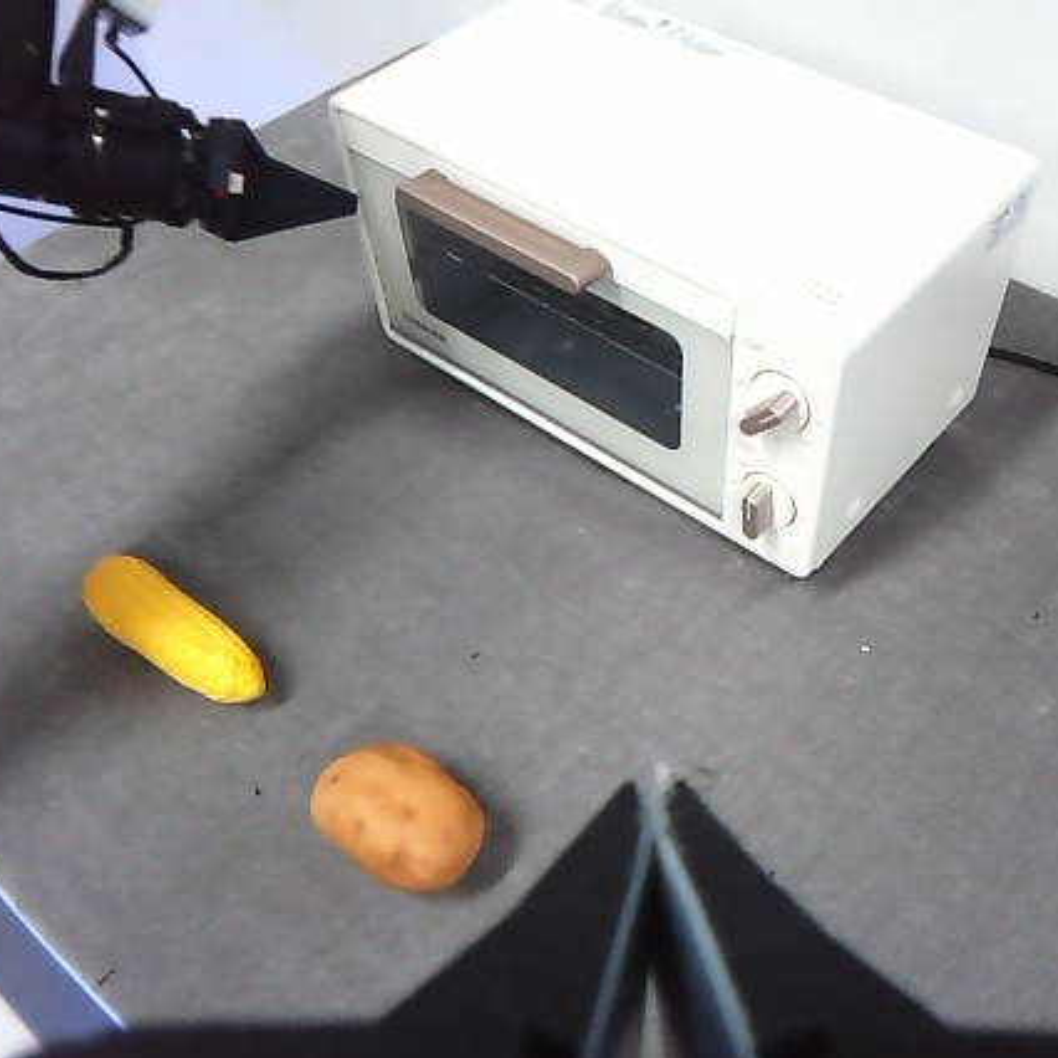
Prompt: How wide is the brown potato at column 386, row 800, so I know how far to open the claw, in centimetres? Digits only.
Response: 6.0

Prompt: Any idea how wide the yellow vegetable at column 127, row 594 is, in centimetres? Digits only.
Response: 4.1

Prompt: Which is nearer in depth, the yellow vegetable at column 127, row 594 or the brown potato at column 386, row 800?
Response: brown potato

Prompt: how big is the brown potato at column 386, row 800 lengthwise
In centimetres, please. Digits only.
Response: 8.8

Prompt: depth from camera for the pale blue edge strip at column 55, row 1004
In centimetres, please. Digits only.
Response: 54.1

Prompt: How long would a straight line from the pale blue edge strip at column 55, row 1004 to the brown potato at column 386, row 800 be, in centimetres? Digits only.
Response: 18.4

